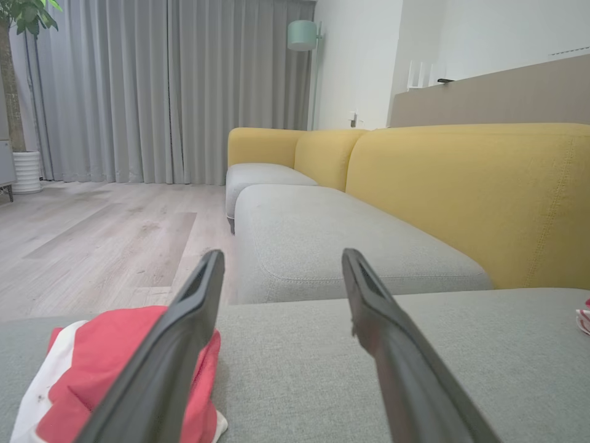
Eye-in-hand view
Using depth, how far is the yellow backrest located at (490, 197) from point (18, 123) in cm? Return JSON. -> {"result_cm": 328}
Using depth, how far is point (566, 271) from point (440, 42) in cm? Return JSON. -> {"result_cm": 161}
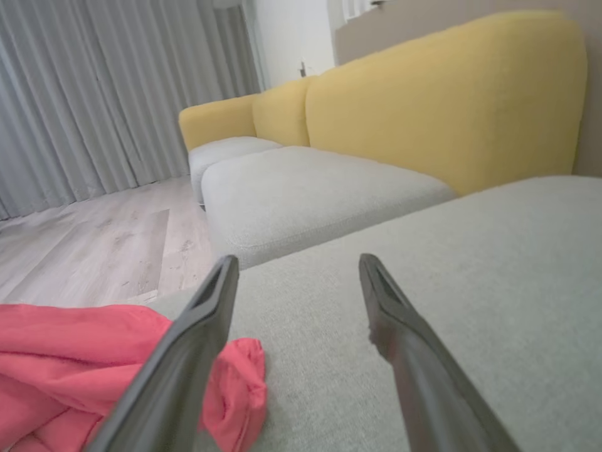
Using depth, how far is the garment located at (34, 370) from point (564, 432) in cm? Return JSON. -> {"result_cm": 31}
Using depth, how far is point (342, 363) from point (466, 435) in cm? Return JSON. -> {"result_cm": 19}
